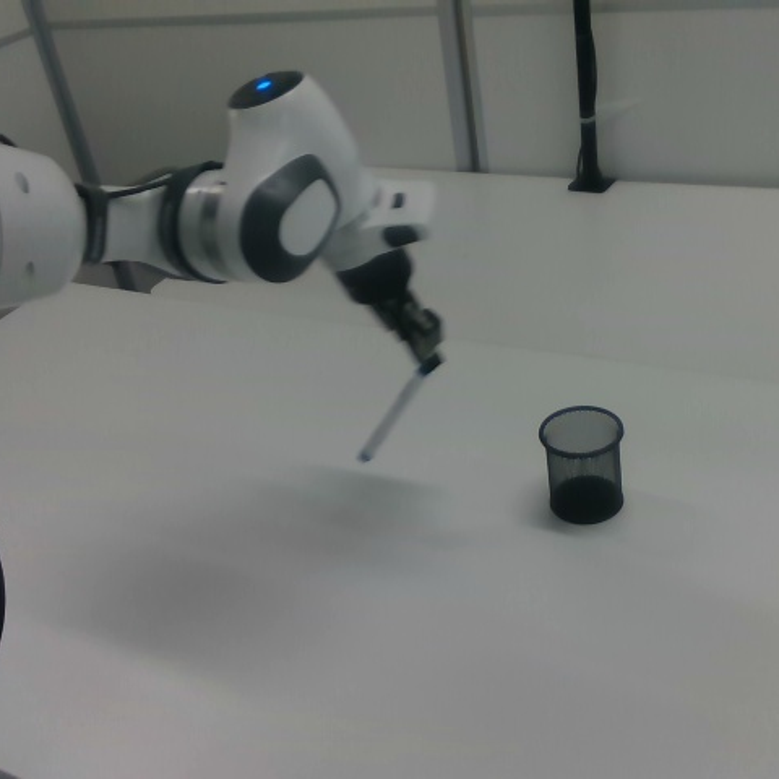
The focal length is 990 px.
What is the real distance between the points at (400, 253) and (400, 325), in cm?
8.4
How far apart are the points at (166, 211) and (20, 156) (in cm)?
20.8
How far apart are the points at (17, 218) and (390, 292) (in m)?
0.408
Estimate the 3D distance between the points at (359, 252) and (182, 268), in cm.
16.0
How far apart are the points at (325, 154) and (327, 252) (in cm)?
10.0
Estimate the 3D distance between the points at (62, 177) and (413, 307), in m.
0.398
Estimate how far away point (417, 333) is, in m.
0.971
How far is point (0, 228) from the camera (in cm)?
60.4
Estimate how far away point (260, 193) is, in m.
0.795
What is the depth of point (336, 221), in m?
0.885
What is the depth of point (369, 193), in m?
0.898
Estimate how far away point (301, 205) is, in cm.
81.0
